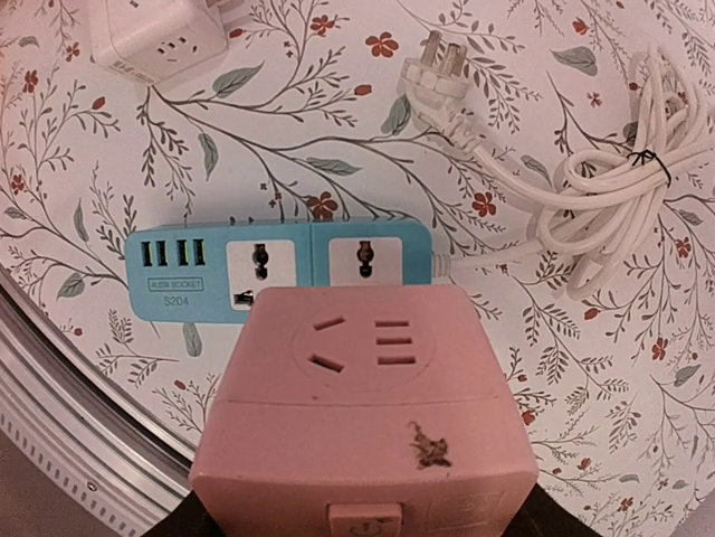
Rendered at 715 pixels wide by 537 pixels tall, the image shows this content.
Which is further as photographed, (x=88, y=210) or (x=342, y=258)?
(x=88, y=210)

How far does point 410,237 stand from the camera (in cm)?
17.3

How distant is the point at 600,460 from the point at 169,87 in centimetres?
40.0

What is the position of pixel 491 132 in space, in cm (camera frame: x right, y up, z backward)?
(7.3, 7.3, -19.3)

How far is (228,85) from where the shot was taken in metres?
0.190

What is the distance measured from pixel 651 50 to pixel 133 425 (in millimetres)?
430

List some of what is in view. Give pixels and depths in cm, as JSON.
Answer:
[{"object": "white plug", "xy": [438, 69], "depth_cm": 17.1}, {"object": "blue power strip", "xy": [279, 269], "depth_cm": 17.7}, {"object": "pink cube socket", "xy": [369, 414], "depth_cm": 6.2}]

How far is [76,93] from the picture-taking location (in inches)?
7.40

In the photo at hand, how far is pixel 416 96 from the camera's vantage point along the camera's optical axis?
0.176 m

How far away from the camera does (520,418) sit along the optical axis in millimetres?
60

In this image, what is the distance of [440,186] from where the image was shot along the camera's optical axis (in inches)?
7.83

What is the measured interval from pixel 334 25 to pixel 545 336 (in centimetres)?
22.1

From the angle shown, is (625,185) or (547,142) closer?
(625,185)

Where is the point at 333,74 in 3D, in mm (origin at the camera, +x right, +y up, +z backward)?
(-14, 104, -189)

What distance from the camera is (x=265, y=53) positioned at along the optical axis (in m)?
0.186

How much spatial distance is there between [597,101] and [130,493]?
45.0 centimetres

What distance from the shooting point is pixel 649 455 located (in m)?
0.234

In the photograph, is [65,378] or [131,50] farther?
[65,378]
